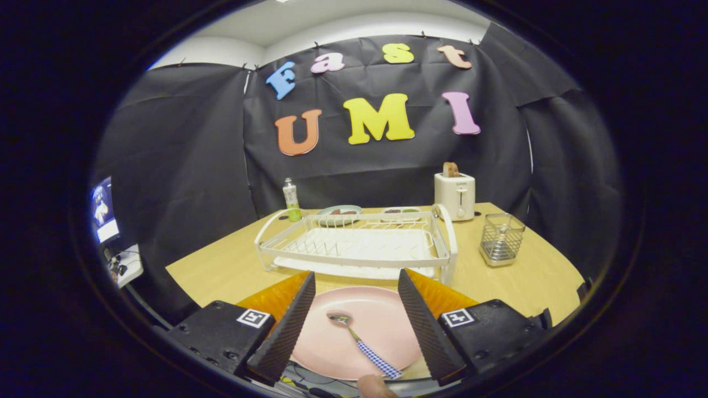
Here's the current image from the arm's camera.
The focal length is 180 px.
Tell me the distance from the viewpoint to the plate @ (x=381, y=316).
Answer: 205 millimetres
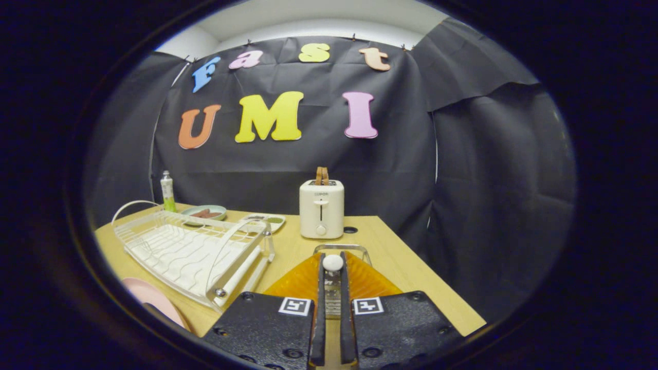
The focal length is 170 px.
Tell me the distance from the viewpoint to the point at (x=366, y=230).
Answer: 509 millimetres
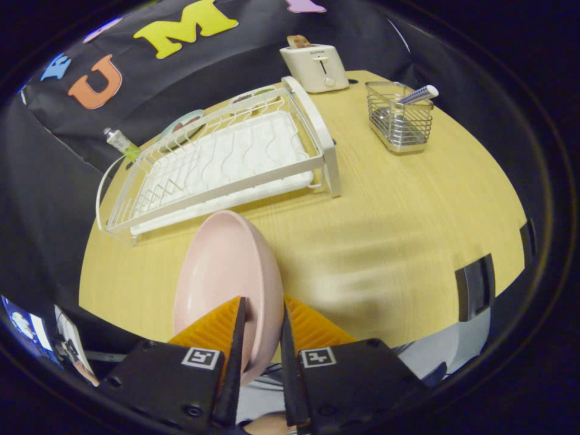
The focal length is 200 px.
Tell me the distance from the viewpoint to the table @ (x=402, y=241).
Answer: 204 millimetres
